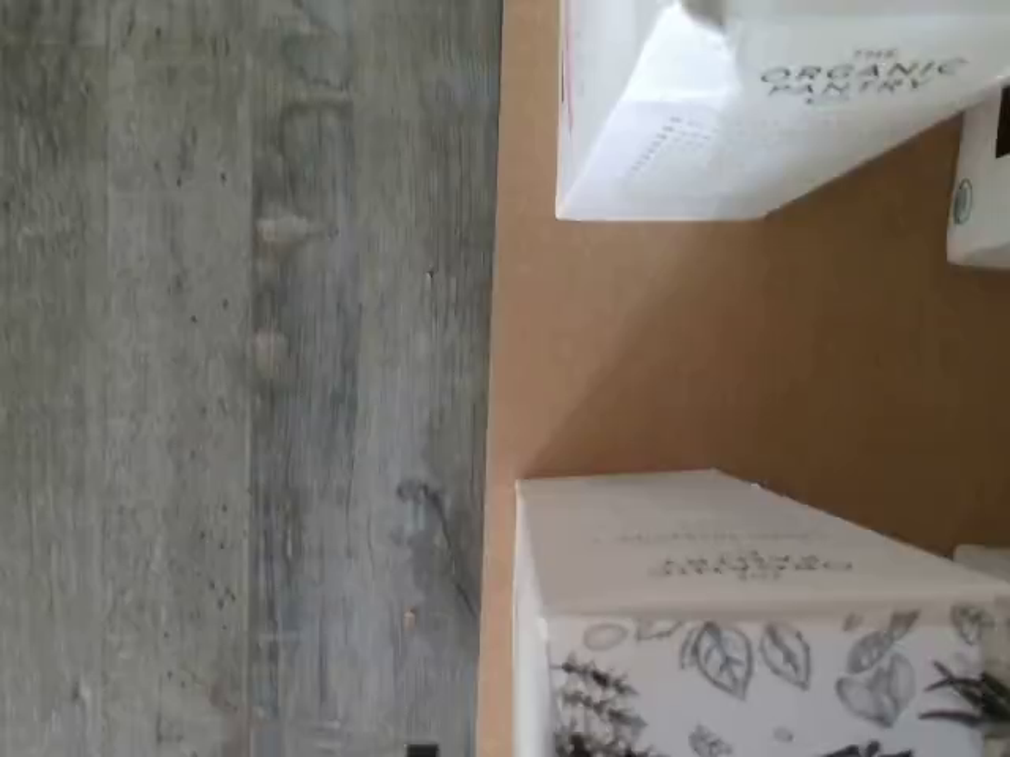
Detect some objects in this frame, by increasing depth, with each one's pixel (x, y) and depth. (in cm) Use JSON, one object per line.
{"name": "white spice box", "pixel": [703, 614], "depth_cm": 12.2}
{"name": "white spice box", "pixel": [669, 109], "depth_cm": 16.5}
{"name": "brown cardboard sheet", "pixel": [826, 352], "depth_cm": 30.7}

